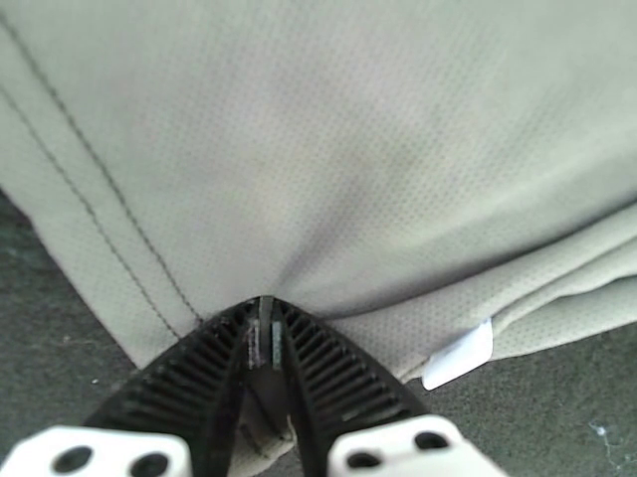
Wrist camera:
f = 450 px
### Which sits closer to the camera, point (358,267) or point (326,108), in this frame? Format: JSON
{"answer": "point (326,108)"}

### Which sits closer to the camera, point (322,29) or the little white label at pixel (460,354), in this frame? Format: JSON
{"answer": "point (322,29)"}

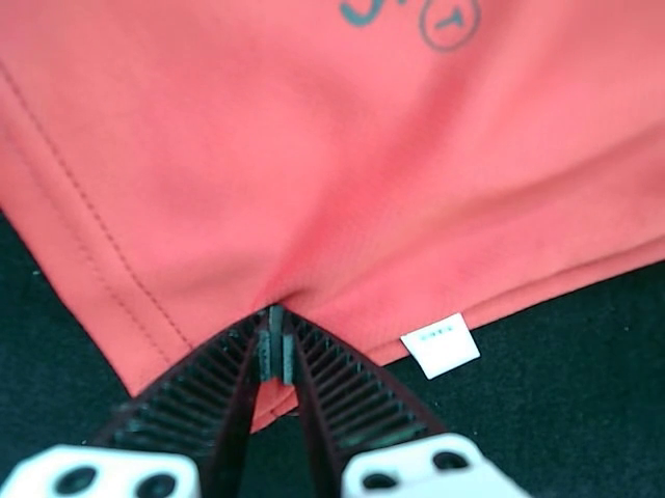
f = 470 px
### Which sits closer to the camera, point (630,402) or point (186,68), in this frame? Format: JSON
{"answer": "point (186,68)"}

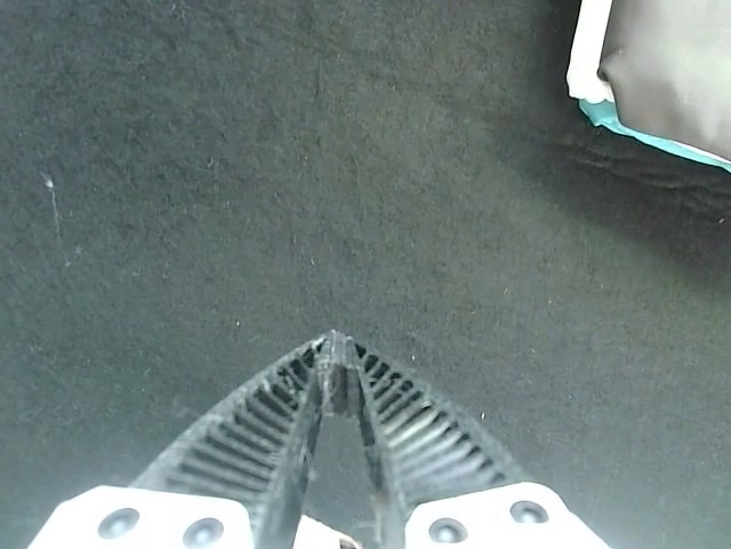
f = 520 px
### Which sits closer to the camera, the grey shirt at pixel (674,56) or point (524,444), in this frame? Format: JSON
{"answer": "grey shirt at pixel (674,56)"}

